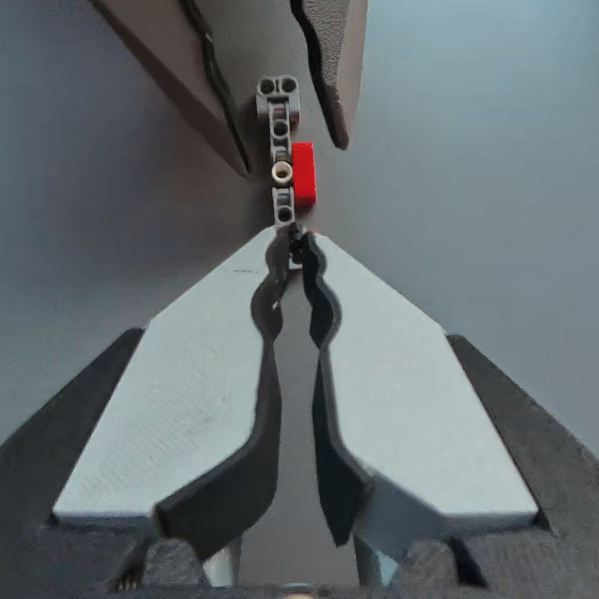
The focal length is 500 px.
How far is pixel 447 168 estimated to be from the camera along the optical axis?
18.8 cm

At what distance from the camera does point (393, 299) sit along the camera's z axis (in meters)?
0.106

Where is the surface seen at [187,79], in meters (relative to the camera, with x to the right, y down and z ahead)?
(-0.031, -0.060, 0.135)

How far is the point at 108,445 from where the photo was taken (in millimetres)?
74

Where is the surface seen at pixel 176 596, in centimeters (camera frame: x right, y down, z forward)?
(-1.3, 3.1, 5.3)

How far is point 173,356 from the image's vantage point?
9.0 centimetres

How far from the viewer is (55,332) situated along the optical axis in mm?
193

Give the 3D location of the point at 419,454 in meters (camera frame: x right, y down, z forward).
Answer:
(0.017, 0.023, 0.073)

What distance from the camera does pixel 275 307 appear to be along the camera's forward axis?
0.409ft

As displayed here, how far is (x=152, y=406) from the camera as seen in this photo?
8.0 centimetres

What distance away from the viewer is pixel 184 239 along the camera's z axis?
0.192 meters

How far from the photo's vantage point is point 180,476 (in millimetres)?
69
